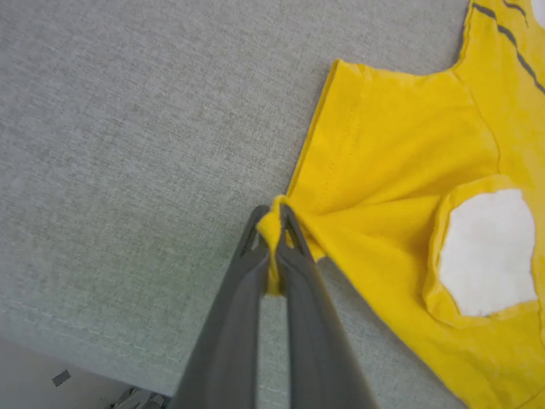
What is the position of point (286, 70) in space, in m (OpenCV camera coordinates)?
(0.006, -0.062, 0.125)

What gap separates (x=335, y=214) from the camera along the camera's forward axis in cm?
12.2

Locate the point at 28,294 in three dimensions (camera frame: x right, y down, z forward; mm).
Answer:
(-91, 34, 97)

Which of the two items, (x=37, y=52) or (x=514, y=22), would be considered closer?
(x=37, y=52)

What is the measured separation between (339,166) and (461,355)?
110 mm

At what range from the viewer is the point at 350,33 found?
13.7 centimetres

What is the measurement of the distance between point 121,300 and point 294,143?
95 mm

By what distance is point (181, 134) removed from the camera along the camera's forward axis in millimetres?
111

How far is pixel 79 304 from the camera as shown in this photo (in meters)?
0.101

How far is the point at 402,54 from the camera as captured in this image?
0.144 meters

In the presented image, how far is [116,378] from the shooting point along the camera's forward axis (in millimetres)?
107

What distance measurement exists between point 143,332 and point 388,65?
0.549ft

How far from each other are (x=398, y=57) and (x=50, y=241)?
180 millimetres

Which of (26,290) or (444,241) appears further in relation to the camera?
(444,241)

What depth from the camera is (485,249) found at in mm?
135

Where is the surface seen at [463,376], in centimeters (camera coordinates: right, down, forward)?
(9.6, 8.6, 14.0)

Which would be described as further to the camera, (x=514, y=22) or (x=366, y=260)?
(x=514, y=22)

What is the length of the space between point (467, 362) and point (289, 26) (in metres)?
0.186

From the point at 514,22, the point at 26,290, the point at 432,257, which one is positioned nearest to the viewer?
the point at 26,290

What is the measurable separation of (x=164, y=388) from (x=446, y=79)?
7.87 inches

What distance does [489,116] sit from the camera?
0.153m

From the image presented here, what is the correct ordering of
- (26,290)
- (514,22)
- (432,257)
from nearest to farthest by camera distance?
(26,290)
(432,257)
(514,22)

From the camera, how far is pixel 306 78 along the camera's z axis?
127mm
